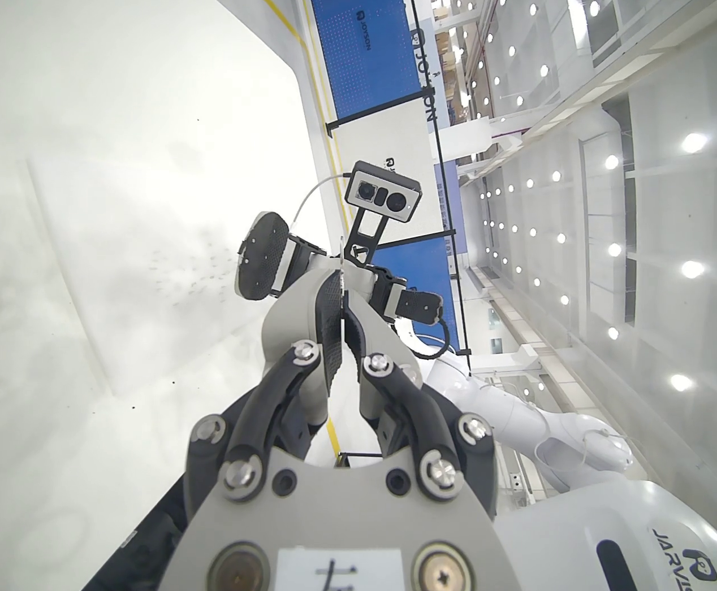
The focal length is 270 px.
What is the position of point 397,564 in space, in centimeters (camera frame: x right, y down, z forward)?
(0.7, 5.1, 4.8)

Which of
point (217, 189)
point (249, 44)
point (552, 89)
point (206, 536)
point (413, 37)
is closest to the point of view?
point (206, 536)

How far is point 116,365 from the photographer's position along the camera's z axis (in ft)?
0.715

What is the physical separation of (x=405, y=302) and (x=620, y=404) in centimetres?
621.9

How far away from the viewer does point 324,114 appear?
273.0cm

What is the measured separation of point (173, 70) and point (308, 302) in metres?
0.390

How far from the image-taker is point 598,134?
13.290 feet

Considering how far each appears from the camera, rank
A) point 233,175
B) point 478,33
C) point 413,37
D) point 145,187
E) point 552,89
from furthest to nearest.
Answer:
point 478,33 → point 552,89 → point 413,37 → point 233,175 → point 145,187

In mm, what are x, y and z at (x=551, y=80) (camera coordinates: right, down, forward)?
(3144, -3503, 4192)

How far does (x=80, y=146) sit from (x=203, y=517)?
30.0cm

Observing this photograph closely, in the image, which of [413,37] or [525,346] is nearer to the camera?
[413,37]

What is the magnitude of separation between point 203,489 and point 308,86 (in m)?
3.137

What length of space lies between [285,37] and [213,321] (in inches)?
111.08

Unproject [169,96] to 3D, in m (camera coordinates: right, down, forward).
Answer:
(-0.217, -0.229, 0.288)

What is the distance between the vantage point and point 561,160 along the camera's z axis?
4.962m

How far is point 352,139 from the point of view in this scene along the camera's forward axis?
9.004 feet

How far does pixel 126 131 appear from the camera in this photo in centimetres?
23.8

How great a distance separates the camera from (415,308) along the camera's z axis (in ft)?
0.918

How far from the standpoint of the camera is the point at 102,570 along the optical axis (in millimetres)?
186

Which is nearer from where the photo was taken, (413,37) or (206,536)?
(206,536)

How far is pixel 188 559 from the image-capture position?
4.6cm

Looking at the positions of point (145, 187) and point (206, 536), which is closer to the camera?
point (206, 536)

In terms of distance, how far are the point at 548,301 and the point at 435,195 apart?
4.974m
